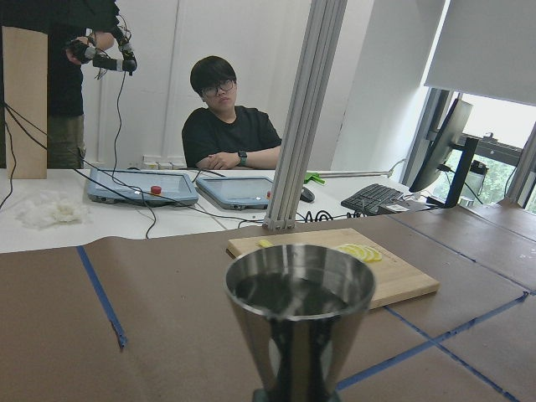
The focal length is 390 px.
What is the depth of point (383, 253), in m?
0.796
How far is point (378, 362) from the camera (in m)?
0.508
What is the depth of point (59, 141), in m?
1.414
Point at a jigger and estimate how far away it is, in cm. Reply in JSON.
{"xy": [300, 297], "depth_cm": 19.3}
